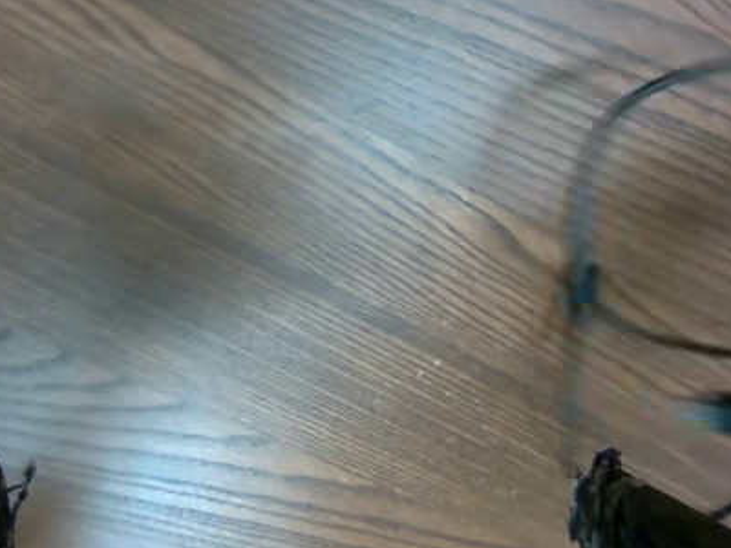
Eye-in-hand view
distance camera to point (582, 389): 0.342 metres
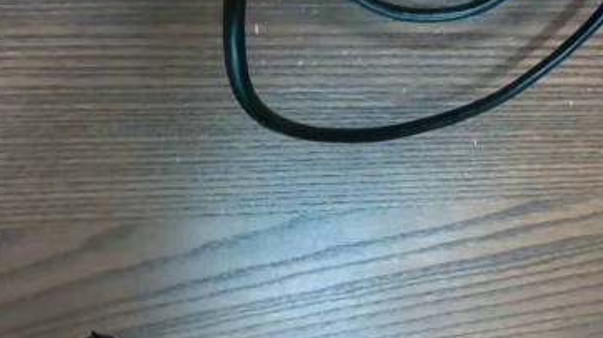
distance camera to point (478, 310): 0.261 metres
